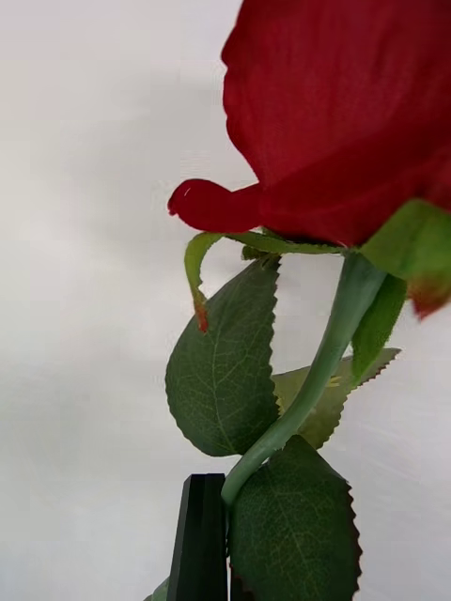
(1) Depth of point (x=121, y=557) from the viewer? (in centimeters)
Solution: 22.0 centimeters.
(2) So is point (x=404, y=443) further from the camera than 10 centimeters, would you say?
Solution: Yes.
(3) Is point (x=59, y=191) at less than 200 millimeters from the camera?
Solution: Yes.
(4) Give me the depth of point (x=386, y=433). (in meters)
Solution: 0.175 meters.
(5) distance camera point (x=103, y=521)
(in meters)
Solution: 0.214 meters.
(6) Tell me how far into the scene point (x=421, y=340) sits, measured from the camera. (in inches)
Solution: 6.4 inches.
